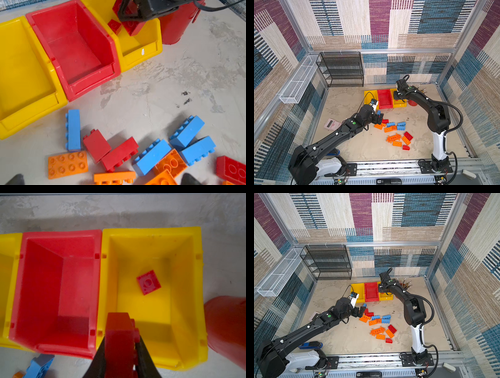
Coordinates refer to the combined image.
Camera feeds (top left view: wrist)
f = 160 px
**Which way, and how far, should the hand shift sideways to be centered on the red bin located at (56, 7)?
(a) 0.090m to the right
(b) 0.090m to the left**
(b)

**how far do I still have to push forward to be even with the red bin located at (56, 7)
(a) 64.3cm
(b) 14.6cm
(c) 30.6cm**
(c)

